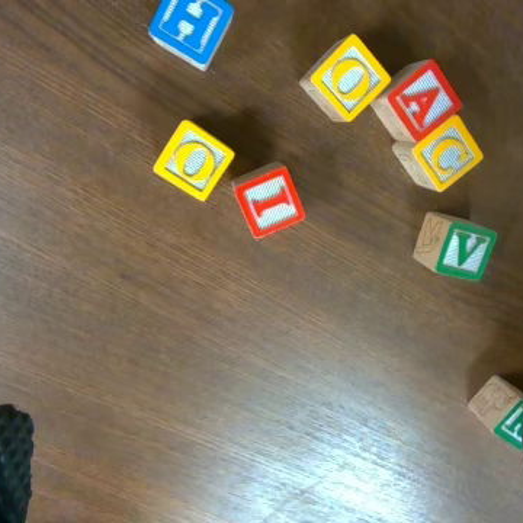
In top-left-origin pixel coordinates, would checking whether the y of the blue cube at [191, 23] exceeds the y of the green-faced cube at [455, 246] return true? No.
If you rotated this photo by 180 degrees, would the green-faced cube at [455, 246] be the higher of the two, compared with the blue cube at [191, 23]? Yes.
If the camera were centred on the blue cube at [191, 23] and should pan to centre the green-faced cube at [455, 246], which pan direction would be an error, left or right? Left.
If a laser pointer held at the blue cube at [191, 23] put its dot on the green-faced cube at [455, 246], in which direction across the image was it shining, right or left? Right.
